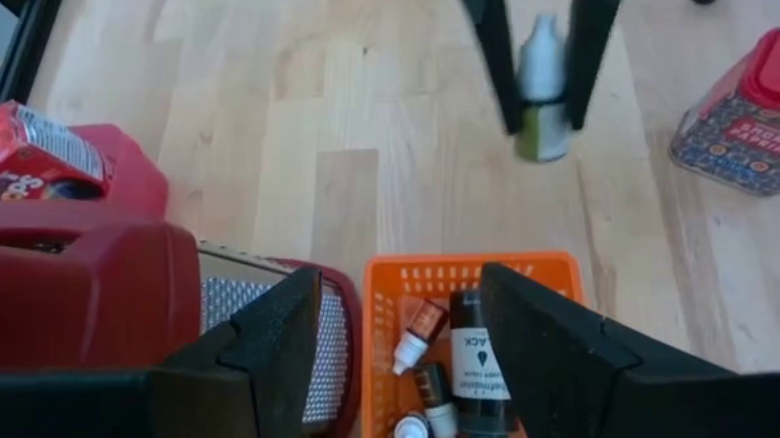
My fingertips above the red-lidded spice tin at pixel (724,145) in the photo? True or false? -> False.
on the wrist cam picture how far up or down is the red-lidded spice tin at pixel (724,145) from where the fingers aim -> Go 2mm up.
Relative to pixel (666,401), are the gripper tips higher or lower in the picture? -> In the picture, the gripper tips appear higher than pixel (666,401).
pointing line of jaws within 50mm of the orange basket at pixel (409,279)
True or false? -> false
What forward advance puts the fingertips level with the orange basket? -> The orange basket: 129mm.
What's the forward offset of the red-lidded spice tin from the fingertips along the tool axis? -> 154mm ahead.
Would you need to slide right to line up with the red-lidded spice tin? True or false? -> true
